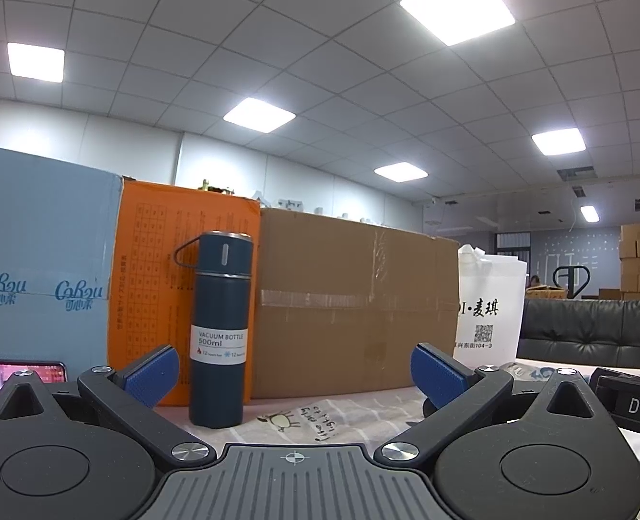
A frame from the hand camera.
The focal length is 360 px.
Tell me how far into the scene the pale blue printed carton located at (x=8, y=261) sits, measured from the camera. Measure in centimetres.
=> 24.3 cm
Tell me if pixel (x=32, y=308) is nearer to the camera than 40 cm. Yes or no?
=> yes
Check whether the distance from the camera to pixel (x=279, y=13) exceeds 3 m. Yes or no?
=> no
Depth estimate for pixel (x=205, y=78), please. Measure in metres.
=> 2.779 m
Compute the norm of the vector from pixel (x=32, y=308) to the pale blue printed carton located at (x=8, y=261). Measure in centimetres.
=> 5.2 cm
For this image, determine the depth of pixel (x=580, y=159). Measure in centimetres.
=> 344.9 cm
